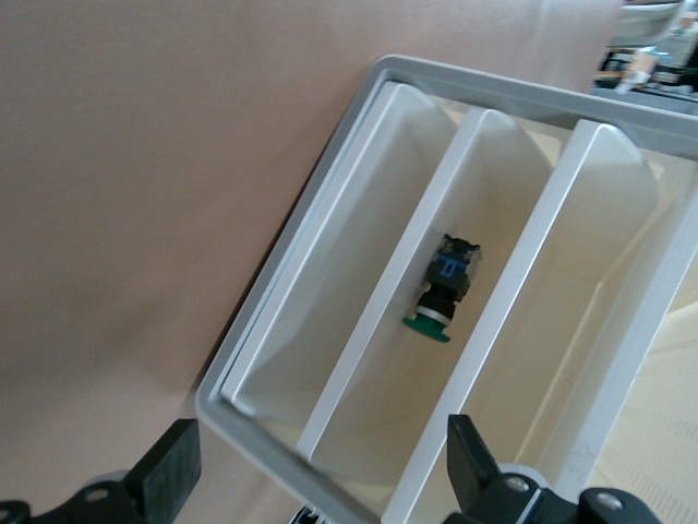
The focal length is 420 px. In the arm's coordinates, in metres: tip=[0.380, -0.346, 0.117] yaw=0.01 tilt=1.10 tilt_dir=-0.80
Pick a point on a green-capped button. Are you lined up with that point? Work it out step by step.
Green-capped button: at (442, 293)
Going straight down, the gripper lands at: (134, 287)
Offset right in the picture ≈ 0.161 m
Offset up in the picture ≈ -0.086 m
Picture right, in the arm's axes = (cos(yaw), sin(yaw)) = (cos(0.01), sin(0.01)) = (1.000, 0.010)
Picture up, in the arm's axes = (-sin(yaw), cos(yaw)) = (-0.010, 1.000)
Move = offset right × picture right + offset up × picture up = 0.161 × (1.000, 0.010) + (-0.086) × (-0.010, 1.000) = (0.162, -0.084) m
Goal = tip + move = (0.380, -0.346) + (0.162, -0.084) = (0.542, -0.430) m
Length of the move = √(0.162² + (-0.084)²) = 0.182 m
Lined up (within 0.02 m)? 0.182 ≥ 0.02, so no
